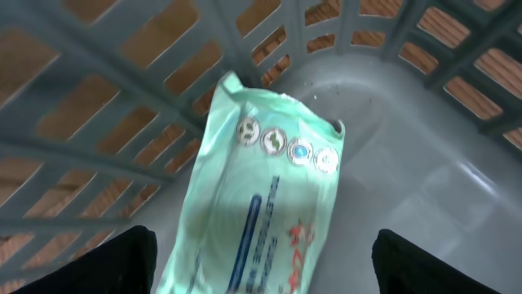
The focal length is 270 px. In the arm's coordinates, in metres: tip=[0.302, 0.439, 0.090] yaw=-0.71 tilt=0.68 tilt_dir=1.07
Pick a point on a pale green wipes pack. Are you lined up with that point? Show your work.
Pale green wipes pack: pixel (259, 198)
Going straight down, the gripper lands at: (270, 232)
Offset right in the picture: about -0.005 m
Offset up in the picture: about 0.015 m
Picture right, in the arm's axes = (cos(yaw), sin(yaw)) = (cos(-0.71), sin(-0.71)) = (0.758, -0.652)
Picture up, in the arm's axes = (-sin(yaw), cos(yaw)) = (0.652, 0.758)
Move = offset right * picture right + offset up * picture up = -0.005 * (0.758, -0.652) + 0.015 * (0.652, 0.758) = (0.006, 0.015) m
Goal = tip + move = (0.302, 0.439) + (0.006, 0.015) = (0.308, 0.454) m
Distance to move = sqrt(0.006^2 + 0.015^2) = 0.016 m
Lined up (within 0.02 m)? 0.016 < 0.02, so yes
